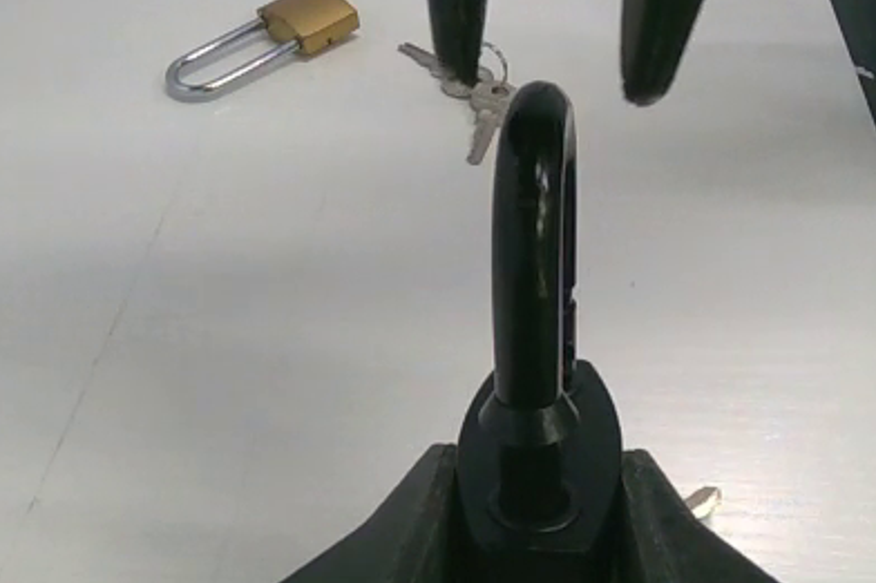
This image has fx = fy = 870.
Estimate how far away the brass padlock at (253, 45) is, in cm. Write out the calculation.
True span ≈ 7.5 cm
Edges: (166, 86), (349, 2)
Apparent span = √((349 − 166)² + (86 − 2)²) = 201 px
Depth = focal length × true span / apparent span = 870 × 7.5 / 201 = 32.5 cm
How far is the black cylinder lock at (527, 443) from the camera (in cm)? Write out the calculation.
True span ≈ 2.3 cm
Edges: (458, 440), (619, 448)
Apparent span = √((619 − 458)² + (448 − 440)²) = 161 px
Depth = focal length × true span / apparent span = 870 × 2.3 / 161 = 12.4 cm
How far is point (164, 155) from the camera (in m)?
0.287
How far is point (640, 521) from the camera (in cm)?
10.8
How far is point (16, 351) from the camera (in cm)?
23.2
